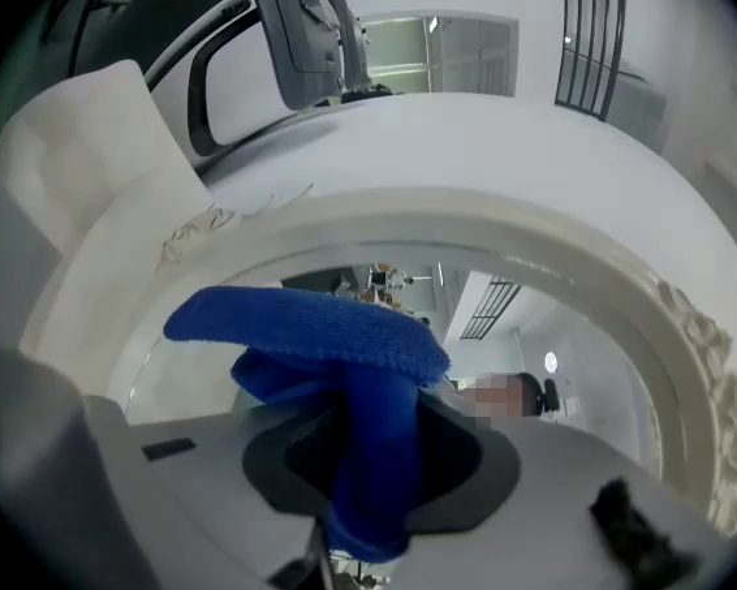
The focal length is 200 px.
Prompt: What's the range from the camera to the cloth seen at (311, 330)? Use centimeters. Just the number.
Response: 7.9

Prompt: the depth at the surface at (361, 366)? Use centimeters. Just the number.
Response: 8.3

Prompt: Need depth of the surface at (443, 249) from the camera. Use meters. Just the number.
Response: 0.167

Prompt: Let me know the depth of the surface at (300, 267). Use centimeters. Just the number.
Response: 20.8

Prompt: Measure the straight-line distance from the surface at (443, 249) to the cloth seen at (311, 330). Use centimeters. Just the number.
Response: 13.8

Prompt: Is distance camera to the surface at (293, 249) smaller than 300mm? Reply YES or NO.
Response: YES

